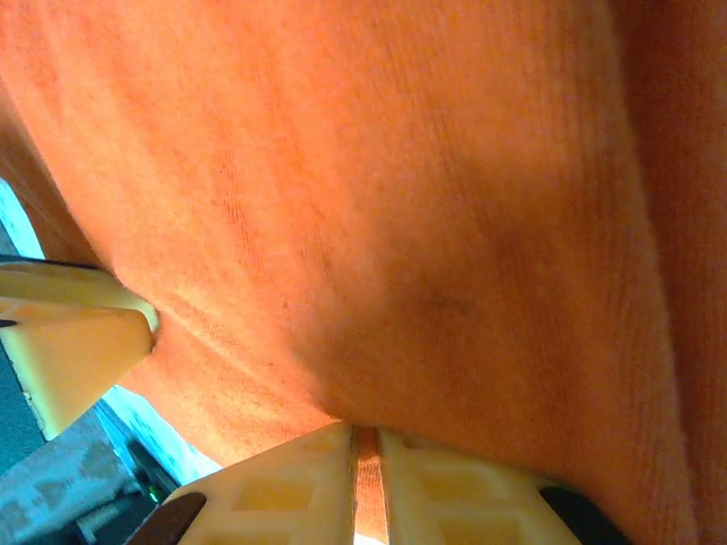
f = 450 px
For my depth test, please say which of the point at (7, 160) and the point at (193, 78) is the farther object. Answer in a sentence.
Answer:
Depth comparison of the point at (7, 160) and the point at (193, 78): the farther is the point at (7, 160).
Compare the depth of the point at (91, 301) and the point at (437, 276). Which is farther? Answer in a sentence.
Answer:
Comparing the point at (437, 276) and the point at (91, 301), the more distant object is the point at (91, 301).
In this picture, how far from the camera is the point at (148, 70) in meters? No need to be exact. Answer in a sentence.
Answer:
From the lens, the point at (148, 70) is about 0.09 m away.
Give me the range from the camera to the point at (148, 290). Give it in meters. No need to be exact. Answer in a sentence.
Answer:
From the viewpoint of this photo, the point at (148, 290) is 0.14 m away.
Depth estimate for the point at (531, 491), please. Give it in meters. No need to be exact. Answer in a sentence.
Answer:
Relative to the camera, the point at (531, 491) sits at a depth of 0.06 m.
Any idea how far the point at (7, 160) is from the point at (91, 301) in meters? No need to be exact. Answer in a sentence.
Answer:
The point at (91, 301) lies at a distance from the point at (7, 160) of about 0.10 m.
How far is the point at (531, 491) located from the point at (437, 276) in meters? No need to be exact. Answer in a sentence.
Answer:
The segment joining the point at (531, 491) and the point at (437, 276) has a length of 0.03 m.
